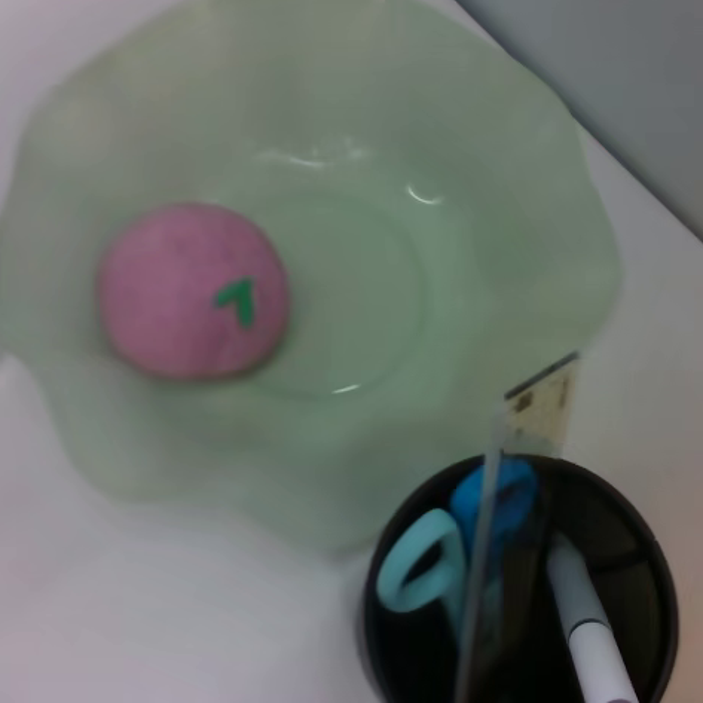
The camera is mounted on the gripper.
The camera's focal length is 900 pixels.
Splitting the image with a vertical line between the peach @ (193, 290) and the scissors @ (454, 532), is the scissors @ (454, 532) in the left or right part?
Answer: Right.
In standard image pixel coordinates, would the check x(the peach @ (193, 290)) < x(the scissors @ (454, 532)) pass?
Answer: Yes.
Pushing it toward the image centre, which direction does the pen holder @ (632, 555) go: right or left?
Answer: Left.
